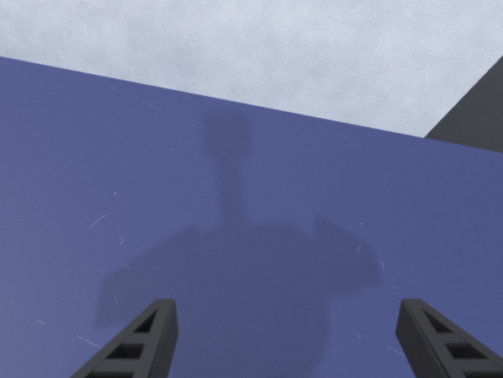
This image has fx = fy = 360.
the move, not forward, that aims the claw at point (59,74)? Reply in plain English.
To aim the arm at point (59,74), jog it 0.143 m left and 0.054 m up.
Estimate the camera's range to point (186,162). Reply in plain English.
The distance from the camera to point (186,162) is 0.231 m.
Checking alignment with point (186,162): does the arm go left or right? Reply in plain English.
To grasp point (186,162), the jaws have to slide left.
How far left/right must the TCP travel to sit in line with point (241,315)? Reply in plain English.
The side-to-side move that centers the gripper on point (241,315) is 0.016 m left.
Say the depth of point (59,74). Reply in plain English.
Point (59,74) is at a depth of 0.245 m.
Point (241,315) — how far ahead of the fingertips along the approach axis? Reply in plain English.
Depth-wise, along the approach, point (241,315) lies in front of the fingers by 0.059 m.
